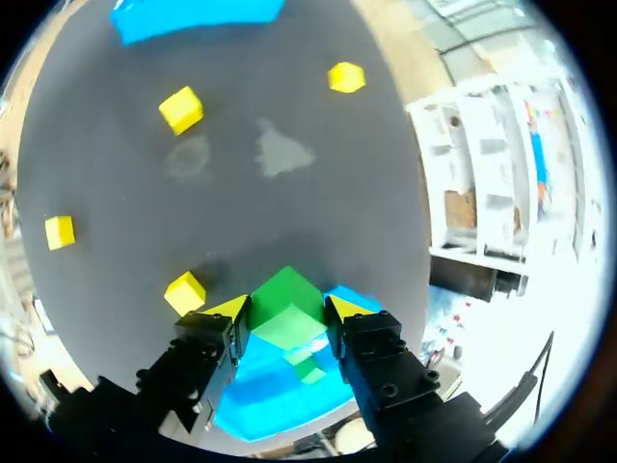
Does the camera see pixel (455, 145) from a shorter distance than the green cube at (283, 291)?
Nope.
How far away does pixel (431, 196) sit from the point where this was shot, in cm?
Maybe 123.1 cm.
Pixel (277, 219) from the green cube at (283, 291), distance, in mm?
Roughly 122 mm.
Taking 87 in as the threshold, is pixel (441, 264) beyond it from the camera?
Nope.
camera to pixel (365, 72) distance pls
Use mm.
That's 236 mm.
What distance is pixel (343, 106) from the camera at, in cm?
Estimated at 22.9 cm.
